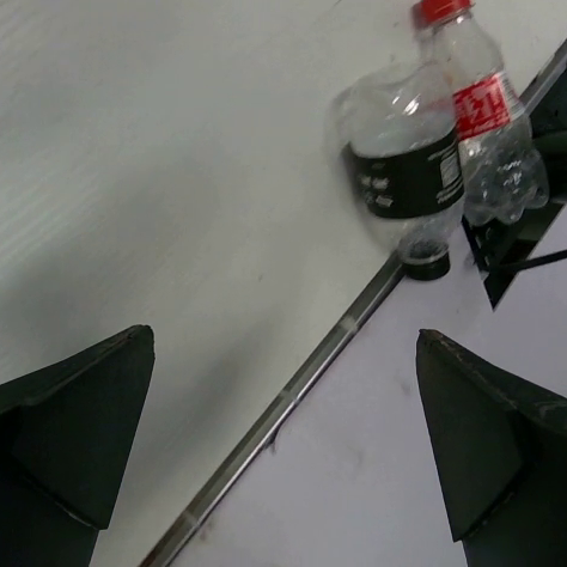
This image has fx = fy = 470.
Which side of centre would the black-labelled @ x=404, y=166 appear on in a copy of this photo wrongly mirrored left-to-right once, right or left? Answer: left
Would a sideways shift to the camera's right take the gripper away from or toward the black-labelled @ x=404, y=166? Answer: toward
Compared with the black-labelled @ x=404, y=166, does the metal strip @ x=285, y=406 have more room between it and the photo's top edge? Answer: yes
